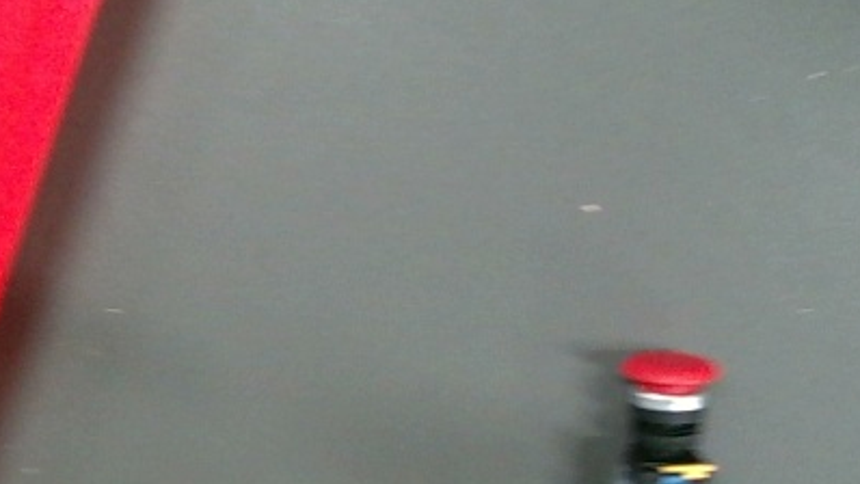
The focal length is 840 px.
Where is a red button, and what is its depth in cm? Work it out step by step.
Position in the image: (657, 370)
Edges: (621, 372), (720, 372)
Apparent size = 720 - 621 = 99 px
Real size: about 4.0 cm
Distance = focal length * real size / apparent size = 840 * 4.0 / 99 = 33.9 cm
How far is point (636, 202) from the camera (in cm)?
35.0
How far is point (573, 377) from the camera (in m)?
0.366
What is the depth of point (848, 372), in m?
0.362
